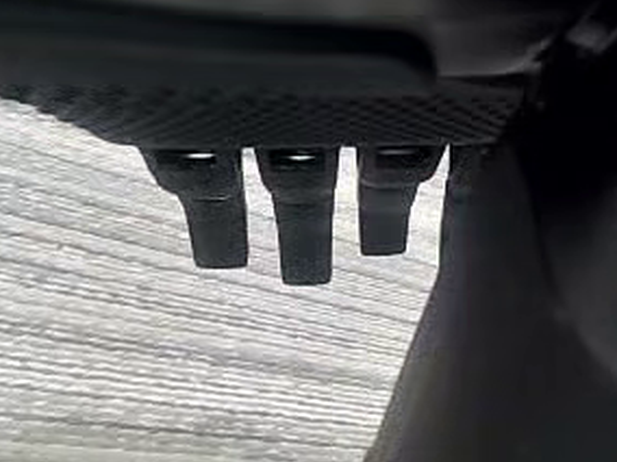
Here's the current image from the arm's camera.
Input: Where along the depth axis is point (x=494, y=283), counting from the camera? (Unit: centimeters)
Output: about 6.0 centimeters
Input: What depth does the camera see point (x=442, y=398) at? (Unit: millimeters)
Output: about 67 millimeters
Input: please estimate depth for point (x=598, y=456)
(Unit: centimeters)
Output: about 5.4 centimeters
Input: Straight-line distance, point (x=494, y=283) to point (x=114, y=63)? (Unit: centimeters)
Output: about 4.2 centimeters
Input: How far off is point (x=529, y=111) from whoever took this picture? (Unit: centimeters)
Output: about 6.4 centimeters
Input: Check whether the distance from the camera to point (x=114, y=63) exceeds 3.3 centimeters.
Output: yes
